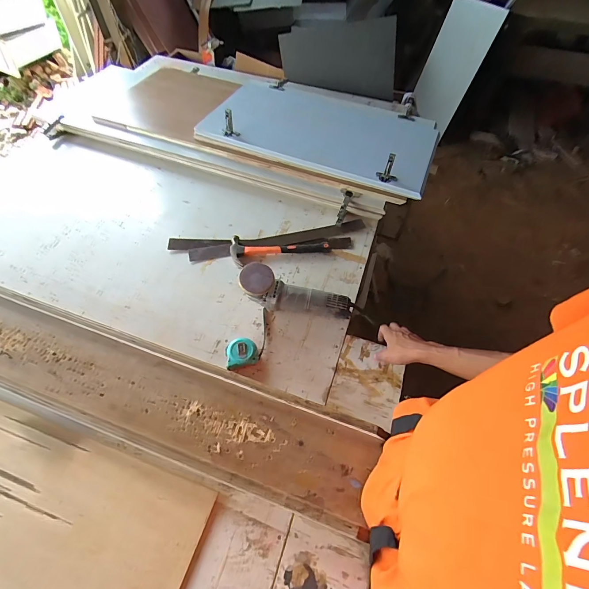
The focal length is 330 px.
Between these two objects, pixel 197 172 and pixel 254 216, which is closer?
pixel 254 216

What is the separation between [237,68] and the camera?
5.336ft

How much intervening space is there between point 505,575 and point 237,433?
0.487 metres

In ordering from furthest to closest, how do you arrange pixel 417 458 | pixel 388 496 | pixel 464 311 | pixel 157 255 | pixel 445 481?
pixel 464 311
pixel 157 255
pixel 388 496
pixel 417 458
pixel 445 481

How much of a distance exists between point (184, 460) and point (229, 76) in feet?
5.653

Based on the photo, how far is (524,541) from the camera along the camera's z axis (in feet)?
0.719

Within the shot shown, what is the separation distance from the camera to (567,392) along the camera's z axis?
0.764 ft

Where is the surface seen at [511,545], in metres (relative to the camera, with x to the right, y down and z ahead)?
(0.151, 0.175, 0.228)

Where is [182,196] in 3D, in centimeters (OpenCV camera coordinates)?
(-36.1, -31.5, 105.4)

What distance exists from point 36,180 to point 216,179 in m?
0.624

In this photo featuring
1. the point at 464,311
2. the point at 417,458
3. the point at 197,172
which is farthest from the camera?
the point at 464,311

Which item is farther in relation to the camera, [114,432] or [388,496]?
[114,432]

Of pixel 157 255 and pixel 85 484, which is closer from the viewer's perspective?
pixel 85 484

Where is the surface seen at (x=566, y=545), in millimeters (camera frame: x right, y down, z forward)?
(160, 147, 191)

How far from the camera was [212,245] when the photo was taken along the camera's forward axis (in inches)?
36.49

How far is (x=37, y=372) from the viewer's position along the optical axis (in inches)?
26.73

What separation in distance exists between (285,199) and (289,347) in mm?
510

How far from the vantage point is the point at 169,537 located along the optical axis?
54.9 cm

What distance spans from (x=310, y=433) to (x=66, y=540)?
44.2 centimetres

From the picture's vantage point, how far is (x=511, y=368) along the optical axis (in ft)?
1.010

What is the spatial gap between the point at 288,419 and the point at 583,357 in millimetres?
510

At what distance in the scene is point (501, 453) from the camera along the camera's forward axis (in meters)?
0.273

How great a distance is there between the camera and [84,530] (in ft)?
1.802
